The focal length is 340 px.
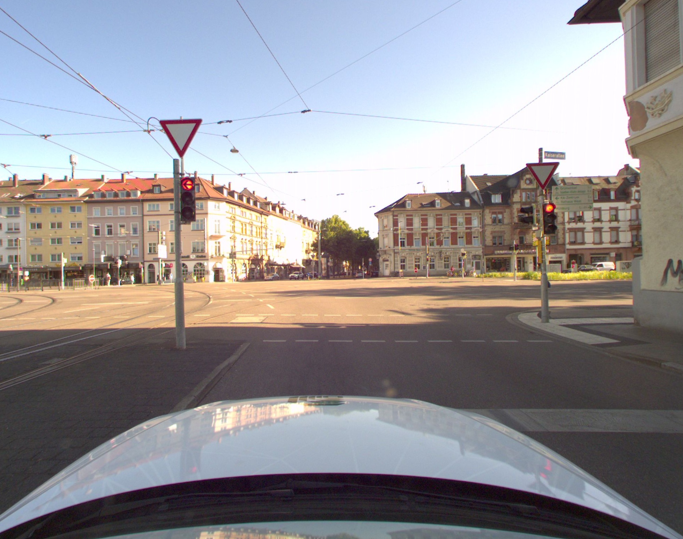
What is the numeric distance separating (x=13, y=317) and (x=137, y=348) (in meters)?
8.67

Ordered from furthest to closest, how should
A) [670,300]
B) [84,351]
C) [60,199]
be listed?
[60,199], [670,300], [84,351]

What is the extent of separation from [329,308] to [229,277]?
50408 millimetres

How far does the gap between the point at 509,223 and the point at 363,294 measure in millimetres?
49975

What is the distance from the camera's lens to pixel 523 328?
8767mm

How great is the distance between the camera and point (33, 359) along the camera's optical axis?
5.13 m

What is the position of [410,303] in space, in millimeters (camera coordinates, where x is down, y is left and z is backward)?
(1374, -2832, -14442)

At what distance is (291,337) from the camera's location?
7.47 meters

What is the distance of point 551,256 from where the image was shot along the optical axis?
60467 millimetres

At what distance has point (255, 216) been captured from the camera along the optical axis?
69.9 metres

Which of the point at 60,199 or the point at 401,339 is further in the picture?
the point at 60,199

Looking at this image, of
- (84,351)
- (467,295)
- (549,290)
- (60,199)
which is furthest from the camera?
(60,199)

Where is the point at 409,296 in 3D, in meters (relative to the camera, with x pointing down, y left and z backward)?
(1.33, -3.32, -17.37)

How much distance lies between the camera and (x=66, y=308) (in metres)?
13.3

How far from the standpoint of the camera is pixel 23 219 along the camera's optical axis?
53.5 meters

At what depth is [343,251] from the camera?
227 ft

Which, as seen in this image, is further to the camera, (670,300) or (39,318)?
(39,318)

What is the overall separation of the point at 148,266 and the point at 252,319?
56.2m

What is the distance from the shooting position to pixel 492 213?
5981 cm

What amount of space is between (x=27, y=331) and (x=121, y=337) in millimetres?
3163

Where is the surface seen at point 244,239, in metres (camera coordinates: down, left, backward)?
(-5.88, 19.27, -65.25)

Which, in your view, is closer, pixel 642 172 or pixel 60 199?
pixel 642 172

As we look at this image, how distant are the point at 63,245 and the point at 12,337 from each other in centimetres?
6235
